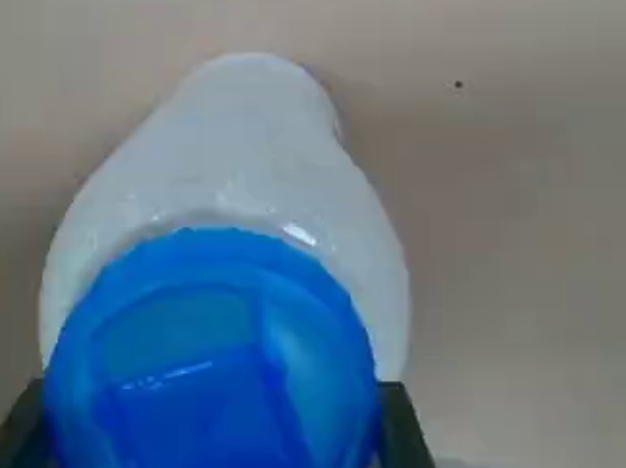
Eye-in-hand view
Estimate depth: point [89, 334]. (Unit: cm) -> 13.2 centimetres.
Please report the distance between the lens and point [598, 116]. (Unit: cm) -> 37.1 centimetres.
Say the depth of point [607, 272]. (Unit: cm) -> 39.6 centimetres.
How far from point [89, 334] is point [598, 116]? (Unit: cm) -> 30.8 centimetres.
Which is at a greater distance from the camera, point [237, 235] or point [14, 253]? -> Point [14, 253].
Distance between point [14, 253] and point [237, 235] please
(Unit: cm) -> 29.1 centimetres.
